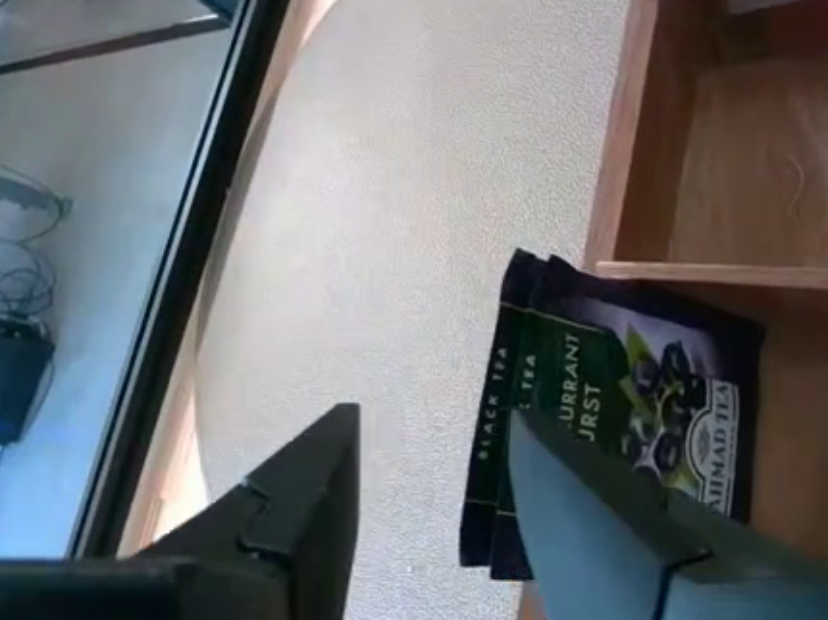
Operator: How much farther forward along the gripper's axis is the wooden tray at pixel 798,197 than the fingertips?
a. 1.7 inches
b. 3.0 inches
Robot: b
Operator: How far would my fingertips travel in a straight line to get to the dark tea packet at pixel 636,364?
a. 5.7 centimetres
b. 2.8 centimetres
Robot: a
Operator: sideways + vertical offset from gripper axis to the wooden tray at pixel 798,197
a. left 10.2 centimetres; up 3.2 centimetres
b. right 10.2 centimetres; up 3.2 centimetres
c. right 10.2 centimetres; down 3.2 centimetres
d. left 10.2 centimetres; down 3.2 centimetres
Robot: b
